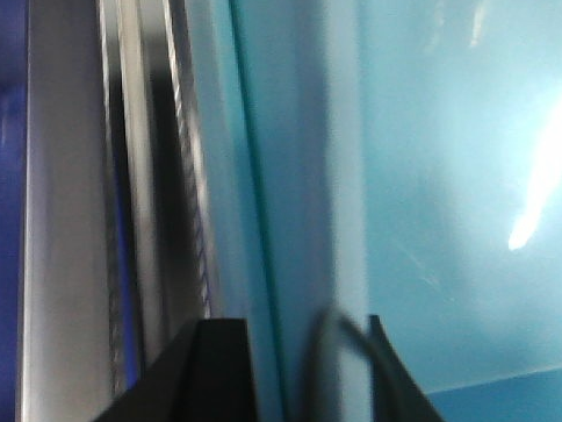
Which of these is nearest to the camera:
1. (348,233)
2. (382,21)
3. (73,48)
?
(348,233)

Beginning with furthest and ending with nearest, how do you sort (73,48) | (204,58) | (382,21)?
(73,48), (382,21), (204,58)

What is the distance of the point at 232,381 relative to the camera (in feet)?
0.29

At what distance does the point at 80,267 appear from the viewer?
24.4 centimetres

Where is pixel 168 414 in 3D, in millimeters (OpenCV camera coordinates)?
(-14, 26, 75)

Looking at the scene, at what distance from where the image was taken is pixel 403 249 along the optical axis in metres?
0.21

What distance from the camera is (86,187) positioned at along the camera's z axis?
26.2 cm

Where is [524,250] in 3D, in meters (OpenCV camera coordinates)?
(0.089, 0.014, 0.213)

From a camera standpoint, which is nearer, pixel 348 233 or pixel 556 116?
pixel 348 233

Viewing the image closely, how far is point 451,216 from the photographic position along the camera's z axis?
210mm

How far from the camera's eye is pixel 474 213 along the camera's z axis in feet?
0.69

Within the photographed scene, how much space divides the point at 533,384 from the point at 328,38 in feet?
0.62

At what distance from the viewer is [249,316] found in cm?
8.6

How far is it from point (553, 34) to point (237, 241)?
16.7 centimetres

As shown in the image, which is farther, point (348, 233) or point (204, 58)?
point (204, 58)

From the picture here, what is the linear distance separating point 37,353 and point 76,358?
15 mm

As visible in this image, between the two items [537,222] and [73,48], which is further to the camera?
[73,48]

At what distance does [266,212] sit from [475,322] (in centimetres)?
14.4

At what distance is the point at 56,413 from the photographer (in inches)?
8.69

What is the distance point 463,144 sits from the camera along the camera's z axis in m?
0.21

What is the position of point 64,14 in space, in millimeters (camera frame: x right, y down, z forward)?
(-117, -107, 306)

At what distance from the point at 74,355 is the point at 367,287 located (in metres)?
0.12
